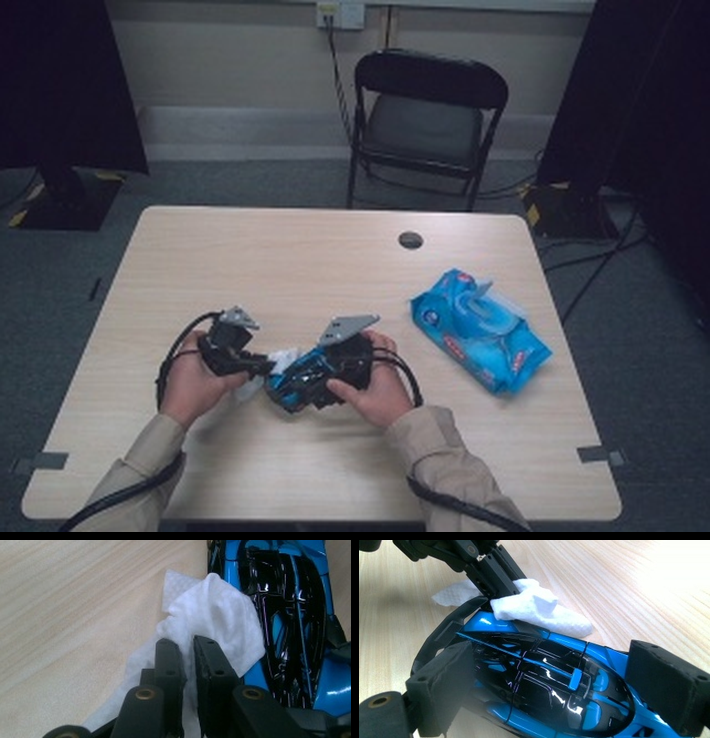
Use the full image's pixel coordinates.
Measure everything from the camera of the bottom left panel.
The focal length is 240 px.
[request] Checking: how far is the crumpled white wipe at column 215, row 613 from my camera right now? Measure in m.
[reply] approximately 0.098 m
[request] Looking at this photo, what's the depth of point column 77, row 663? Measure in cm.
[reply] approximately 11.7 cm
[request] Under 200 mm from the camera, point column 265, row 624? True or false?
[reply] true
